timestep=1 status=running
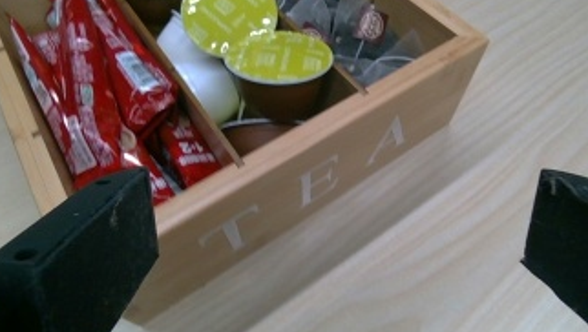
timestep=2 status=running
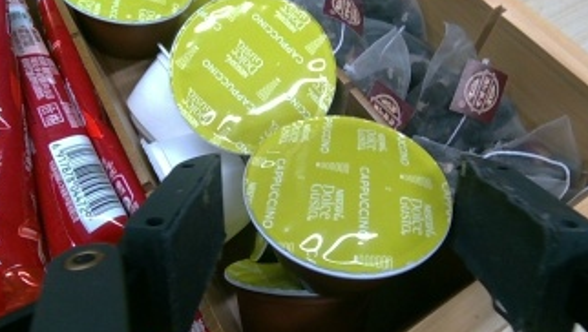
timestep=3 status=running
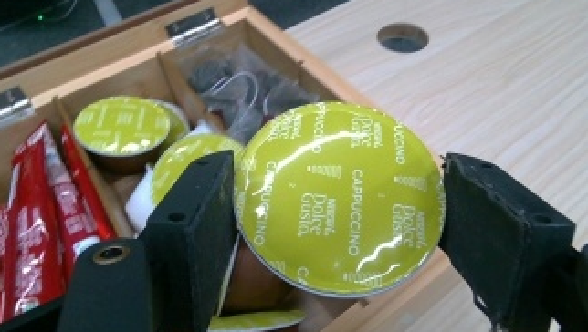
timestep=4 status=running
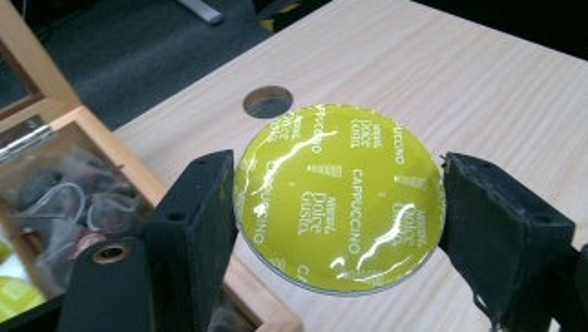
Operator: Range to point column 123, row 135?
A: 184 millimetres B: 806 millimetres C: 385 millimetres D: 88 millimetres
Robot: C
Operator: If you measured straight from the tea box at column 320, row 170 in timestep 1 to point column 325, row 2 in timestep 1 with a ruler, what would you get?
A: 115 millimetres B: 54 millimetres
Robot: A
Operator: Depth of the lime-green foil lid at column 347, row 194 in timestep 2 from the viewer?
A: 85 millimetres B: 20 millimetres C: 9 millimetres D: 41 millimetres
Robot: A
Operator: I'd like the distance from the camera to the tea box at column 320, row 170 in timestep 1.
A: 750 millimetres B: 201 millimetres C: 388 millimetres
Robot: B
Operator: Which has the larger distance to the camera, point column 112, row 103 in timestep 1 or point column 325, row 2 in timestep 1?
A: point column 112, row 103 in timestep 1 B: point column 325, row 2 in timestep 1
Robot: B
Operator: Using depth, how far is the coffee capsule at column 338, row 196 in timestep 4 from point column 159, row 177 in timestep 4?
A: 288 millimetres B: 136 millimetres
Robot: A
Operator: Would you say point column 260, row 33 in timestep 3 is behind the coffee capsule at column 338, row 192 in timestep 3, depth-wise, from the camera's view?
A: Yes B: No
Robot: A
